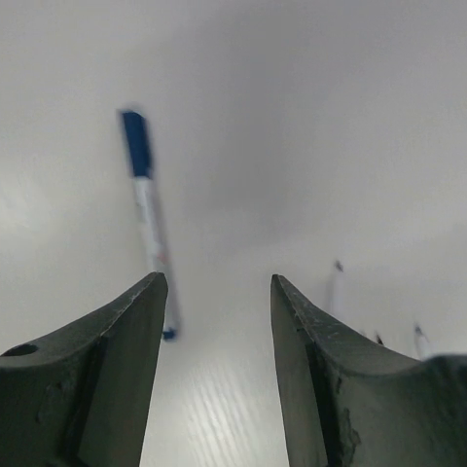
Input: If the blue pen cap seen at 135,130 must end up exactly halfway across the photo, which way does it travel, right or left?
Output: right
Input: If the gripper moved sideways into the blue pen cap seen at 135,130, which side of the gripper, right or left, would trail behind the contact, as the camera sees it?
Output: right
